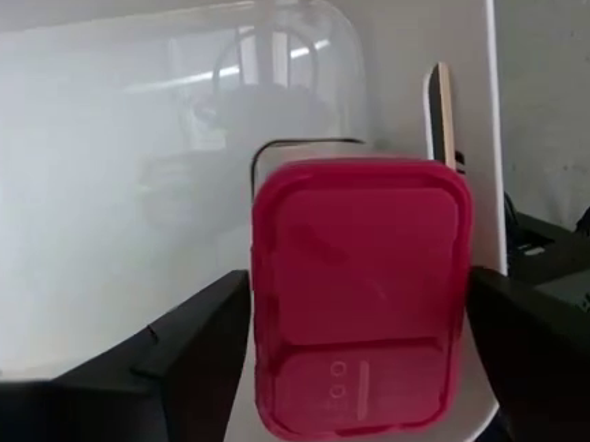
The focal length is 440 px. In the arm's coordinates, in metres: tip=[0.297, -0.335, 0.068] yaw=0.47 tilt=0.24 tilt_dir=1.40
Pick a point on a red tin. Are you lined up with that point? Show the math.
Red tin: at (362, 295)
Spot straight below the gripper: (355, 286)
Offset right in the image ≈ -0.003 m
Offset up in the image ≈ 0.004 m
Image right, in the arm's axes = (cos(yaw), sin(yaw)) = (cos(0.47), sin(0.47)) = (0.892, 0.453)
Image up, in the arm's axes = (-sin(yaw), cos(yaw)) = (-0.453, 0.892)
Move = offset right × image right + offset up × image up = -0.003 × (0.892, 0.453) + 0.004 × (-0.453, 0.892) = (-0.004, 0.002) m
Target = tip + move = (0.297, -0.335) + (-0.004, 0.002) = (0.293, -0.333) m
Length of the move = √((-0.004)² + 0.002²) = 0.004 m
Lined up (within 0.02 m)? 0.004 < 0.02, so yes
